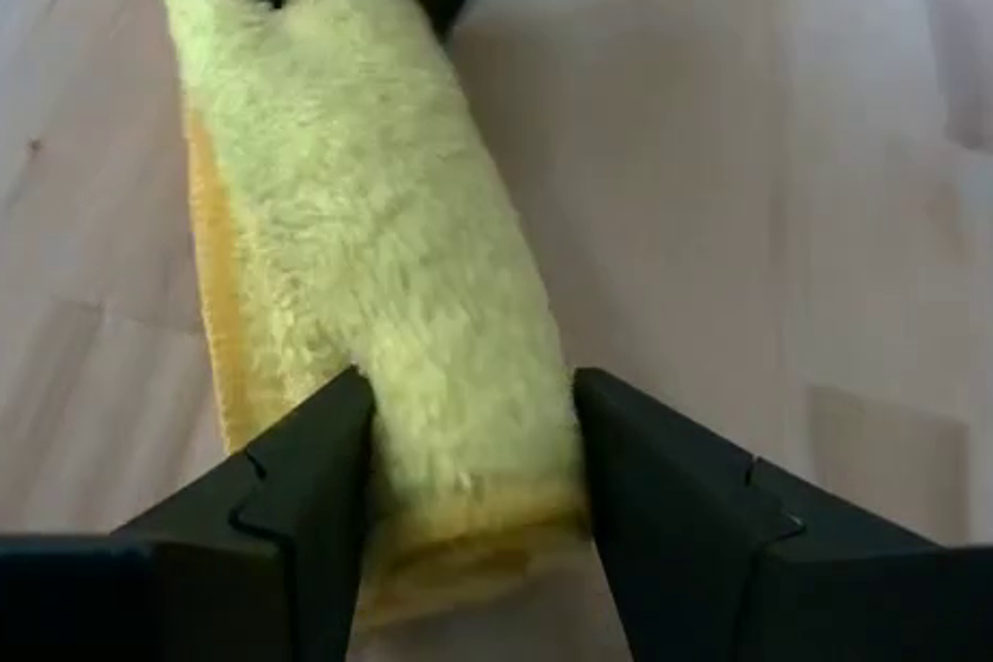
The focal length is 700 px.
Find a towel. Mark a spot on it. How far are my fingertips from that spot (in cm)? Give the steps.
Where the fingertips would meet: pixel (489, 403), depth ~ 11.0 cm
Towel: pixel (364, 256), depth ~ 10.6 cm
Forward = object depth - fingertip depth = 10.6 - 11.0 = -0.4 cm
Right of the fingertips ~ -1.9 cm
Down from the fingertips ~ -2.3 cm
Distance = sqrt(forward**2 + right**2 + down**2) = sqrt((-0.4)**2 + (-1.9)**2 + (-2.3)**2) = 3.0 cm
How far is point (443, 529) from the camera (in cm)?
9.0
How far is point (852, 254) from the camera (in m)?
0.135
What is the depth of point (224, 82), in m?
0.123
